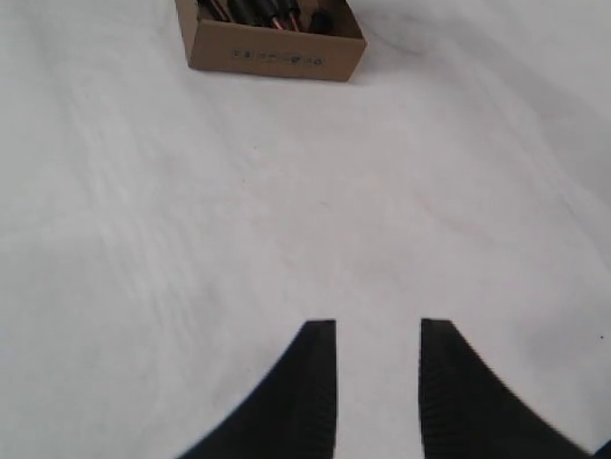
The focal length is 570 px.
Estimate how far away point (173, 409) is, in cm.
34.3
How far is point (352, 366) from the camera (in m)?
0.40
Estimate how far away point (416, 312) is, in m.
0.45
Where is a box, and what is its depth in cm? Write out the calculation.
Position in the image: (272, 54)
Edge pixels: (178, 18), (354, 18)
Size in pixels = 354 − 178 = 176 px
Actual size ≈ 15.3 cm
Distance = focal length × actual size ÷ size in pixels = 570 × 15.3 ÷ 176 = 49.6 cm
